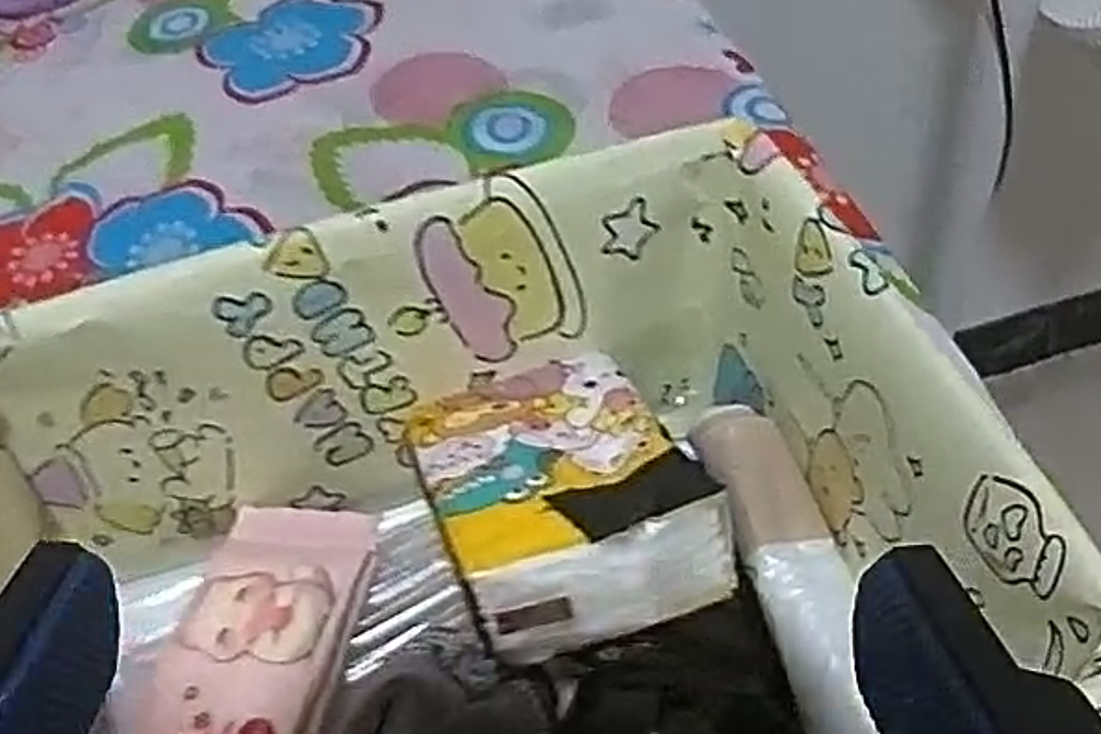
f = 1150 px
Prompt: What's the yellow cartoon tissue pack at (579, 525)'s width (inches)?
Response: Roughly 1.9 in

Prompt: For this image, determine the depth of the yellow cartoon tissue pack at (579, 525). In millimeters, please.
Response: Roughly 203 mm

